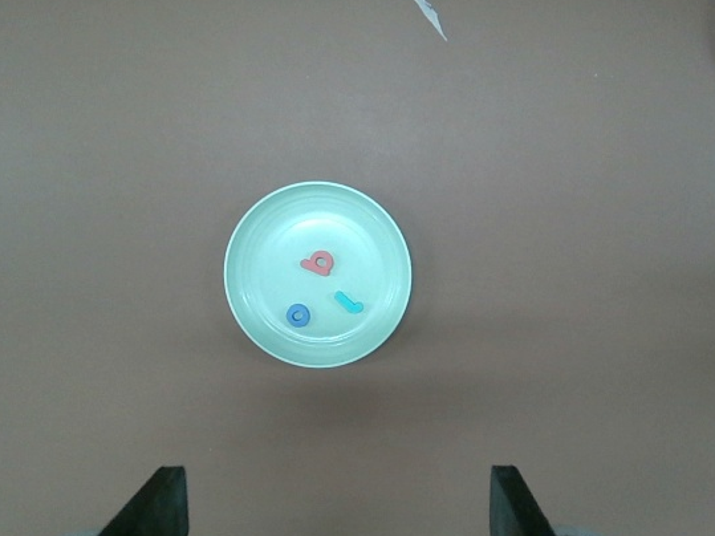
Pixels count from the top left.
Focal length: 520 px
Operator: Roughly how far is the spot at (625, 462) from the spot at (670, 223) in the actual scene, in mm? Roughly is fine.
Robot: approximately 278 millimetres
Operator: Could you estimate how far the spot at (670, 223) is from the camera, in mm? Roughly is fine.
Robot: approximately 553 millimetres
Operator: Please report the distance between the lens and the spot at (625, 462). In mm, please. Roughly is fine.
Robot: approximately 578 millimetres
